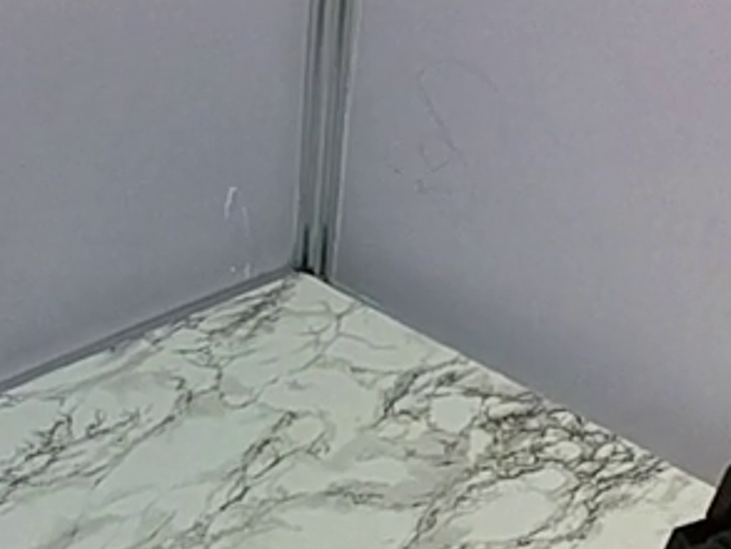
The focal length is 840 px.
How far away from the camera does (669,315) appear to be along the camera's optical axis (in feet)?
2.203

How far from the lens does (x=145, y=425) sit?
628 millimetres

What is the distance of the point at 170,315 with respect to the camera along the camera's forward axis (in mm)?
784

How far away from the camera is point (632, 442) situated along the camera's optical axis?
657 mm

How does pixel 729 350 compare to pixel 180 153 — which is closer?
pixel 729 350

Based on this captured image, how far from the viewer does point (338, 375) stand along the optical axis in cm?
71.4

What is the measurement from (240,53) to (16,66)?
228mm

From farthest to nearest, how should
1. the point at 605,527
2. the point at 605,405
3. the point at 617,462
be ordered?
1. the point at 605,405
2. the point at 617,462
3. the point at 605,527

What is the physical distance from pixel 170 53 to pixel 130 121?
6.8 centimetres

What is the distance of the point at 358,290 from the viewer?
0.921 metres

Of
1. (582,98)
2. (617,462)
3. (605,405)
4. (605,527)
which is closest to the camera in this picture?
(605,527)

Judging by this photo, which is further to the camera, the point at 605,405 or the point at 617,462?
the point at 605,405

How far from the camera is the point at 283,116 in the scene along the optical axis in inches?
32.82

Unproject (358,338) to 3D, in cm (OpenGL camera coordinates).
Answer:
(-0.7, -5.8, -77.0)

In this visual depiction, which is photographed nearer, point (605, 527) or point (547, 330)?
point (605, 527)

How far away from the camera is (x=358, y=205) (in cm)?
88.5

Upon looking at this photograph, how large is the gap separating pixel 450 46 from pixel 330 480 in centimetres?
40.2

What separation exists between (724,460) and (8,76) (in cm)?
66.1

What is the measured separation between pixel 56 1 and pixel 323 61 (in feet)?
0.979

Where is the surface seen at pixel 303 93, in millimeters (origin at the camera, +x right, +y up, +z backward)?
(-63, 183, -842)

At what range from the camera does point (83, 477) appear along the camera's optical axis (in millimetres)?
570

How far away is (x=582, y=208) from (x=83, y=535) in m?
0.475

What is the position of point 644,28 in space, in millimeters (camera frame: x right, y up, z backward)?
(217, 195, -619)
